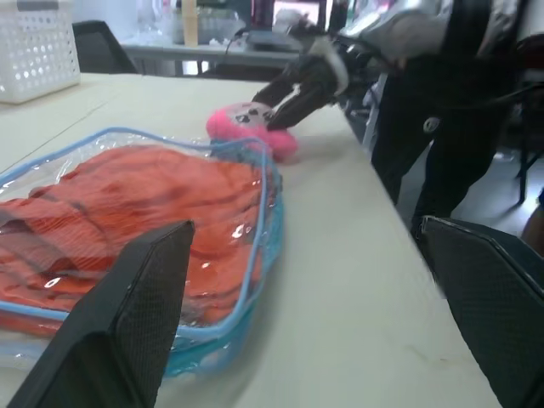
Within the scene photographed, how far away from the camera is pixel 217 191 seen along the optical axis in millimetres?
262

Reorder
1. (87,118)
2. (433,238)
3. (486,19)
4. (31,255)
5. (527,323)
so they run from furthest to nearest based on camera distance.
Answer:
(87,118) → (486,19) → (31,255) → (433,238) → (527,323)

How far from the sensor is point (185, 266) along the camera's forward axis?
94 mm

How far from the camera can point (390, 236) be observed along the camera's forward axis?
0.950 ft

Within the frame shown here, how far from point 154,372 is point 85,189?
0.21 meters

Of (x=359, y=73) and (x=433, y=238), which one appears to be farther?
(x=359, y=73)

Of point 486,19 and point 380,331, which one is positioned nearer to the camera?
point 380,331

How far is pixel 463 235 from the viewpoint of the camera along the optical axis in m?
0.08

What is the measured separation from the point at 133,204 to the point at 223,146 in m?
0.13

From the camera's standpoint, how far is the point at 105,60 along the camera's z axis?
2.961ft

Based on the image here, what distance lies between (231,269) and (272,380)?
6.2cm

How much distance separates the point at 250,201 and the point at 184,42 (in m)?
1.21

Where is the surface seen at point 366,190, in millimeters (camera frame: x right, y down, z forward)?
(100, -15, 352)

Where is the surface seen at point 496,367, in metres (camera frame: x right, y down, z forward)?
(0.048, 0.034, 0.070)

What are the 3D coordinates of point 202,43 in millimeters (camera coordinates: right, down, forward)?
(-259, -615, 1265)

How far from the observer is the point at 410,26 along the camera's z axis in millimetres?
347

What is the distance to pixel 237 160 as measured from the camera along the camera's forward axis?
1.060ft

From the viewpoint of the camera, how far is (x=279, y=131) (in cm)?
36.6

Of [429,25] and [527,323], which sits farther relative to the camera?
[429,25]

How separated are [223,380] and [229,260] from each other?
2.57 inches

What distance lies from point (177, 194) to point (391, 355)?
0.18m

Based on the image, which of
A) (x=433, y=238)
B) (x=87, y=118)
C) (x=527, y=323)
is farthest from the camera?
(x=87, y=118)

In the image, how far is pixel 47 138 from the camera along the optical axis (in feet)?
1.39
